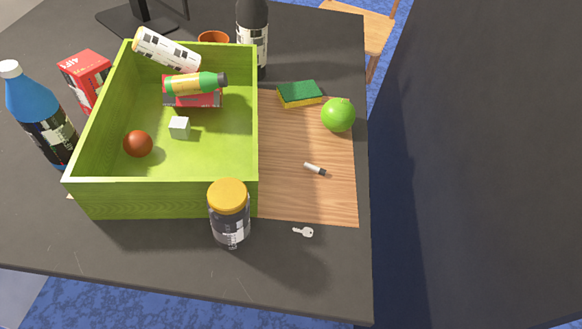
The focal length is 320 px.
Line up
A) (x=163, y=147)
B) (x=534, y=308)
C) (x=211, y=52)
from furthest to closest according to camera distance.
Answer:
(x=211, y=52), (x=163, y=147), (x=534, y=308)

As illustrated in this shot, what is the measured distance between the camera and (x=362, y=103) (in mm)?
857

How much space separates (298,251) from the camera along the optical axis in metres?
0.582

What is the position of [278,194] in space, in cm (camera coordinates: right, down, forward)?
(-2.6, 6.1, 65.4)

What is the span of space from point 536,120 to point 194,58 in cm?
63.2

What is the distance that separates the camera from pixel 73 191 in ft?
1.674

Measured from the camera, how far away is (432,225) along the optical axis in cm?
71.8

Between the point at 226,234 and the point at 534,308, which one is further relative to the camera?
the point at 226,234

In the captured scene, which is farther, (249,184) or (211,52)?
(211,52)

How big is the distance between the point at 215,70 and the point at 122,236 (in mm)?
449

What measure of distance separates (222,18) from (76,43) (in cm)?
43.4

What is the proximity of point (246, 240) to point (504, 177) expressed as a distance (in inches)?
17.10

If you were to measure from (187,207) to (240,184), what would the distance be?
140 mm

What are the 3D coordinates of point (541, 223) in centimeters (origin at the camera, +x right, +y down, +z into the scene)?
(32.3, 7.6, 41.3)

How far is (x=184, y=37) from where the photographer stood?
972mm

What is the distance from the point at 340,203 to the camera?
654 millimetres

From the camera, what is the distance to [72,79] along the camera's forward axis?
0.646m

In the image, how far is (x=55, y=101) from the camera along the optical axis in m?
0.562

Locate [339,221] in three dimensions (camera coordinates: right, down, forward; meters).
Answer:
(0.095, 0.111, 0.629)

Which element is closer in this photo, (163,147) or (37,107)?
(37,107)

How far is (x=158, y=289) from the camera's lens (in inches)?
20.61

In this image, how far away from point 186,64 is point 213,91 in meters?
0.080

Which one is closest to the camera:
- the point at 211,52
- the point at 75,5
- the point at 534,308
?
the point at 534,308
